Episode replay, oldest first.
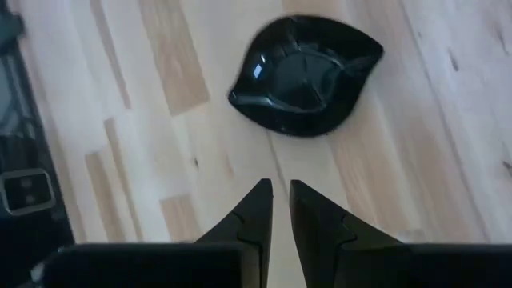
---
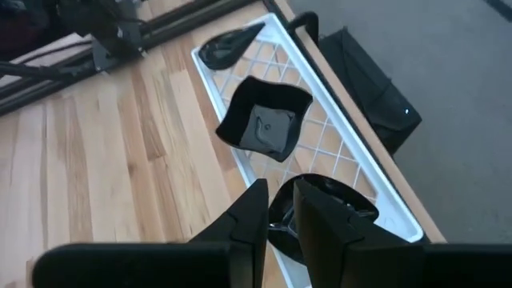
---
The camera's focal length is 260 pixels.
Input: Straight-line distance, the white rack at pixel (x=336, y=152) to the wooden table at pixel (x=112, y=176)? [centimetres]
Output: about 45.0 cm
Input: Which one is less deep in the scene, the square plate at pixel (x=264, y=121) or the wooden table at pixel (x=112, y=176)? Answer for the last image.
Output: the square plate
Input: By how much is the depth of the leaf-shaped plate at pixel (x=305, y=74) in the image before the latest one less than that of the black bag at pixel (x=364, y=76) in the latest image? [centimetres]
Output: 74.9 cm
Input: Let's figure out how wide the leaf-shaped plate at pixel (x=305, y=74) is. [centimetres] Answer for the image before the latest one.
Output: about 9.2 cm
